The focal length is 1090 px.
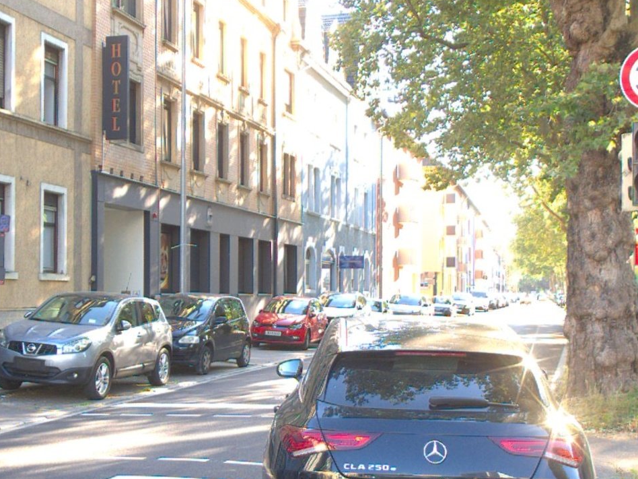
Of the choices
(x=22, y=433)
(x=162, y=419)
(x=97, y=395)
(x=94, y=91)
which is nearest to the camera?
(x=22, y=433)

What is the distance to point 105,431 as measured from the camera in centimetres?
1295

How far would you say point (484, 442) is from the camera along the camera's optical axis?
505cm

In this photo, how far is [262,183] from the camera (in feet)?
141

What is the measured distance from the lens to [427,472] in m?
5.08

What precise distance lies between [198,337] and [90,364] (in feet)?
17.0

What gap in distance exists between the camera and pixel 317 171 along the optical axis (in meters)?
51.6

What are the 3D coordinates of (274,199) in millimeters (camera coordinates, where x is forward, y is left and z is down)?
(43720, 1775, -1539)

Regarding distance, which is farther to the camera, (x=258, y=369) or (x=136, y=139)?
(x=136, y=139)

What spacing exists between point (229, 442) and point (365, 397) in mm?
6585

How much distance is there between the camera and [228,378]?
21.0 metres

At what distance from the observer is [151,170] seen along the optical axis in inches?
1211

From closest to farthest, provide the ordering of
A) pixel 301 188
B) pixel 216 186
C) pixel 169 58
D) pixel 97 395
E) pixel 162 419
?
pixel 162 419 → pixel 97 395 → pixel 169 58 → pixel 216 186 → pixel 301 188

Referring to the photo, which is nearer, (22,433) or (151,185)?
(22,433)

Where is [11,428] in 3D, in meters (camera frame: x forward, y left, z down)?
(13.65, 3.94, 2.30)

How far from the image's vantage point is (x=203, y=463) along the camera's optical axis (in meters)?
10.0

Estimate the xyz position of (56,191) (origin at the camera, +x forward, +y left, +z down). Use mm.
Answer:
(25272, 6161, -1077)

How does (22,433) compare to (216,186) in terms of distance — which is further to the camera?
(216,186)

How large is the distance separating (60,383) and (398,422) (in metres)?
12.0

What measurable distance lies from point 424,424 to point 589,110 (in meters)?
10.6

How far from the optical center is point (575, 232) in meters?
15.6

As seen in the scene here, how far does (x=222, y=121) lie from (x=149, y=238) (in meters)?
8.05

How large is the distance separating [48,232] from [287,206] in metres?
20.6
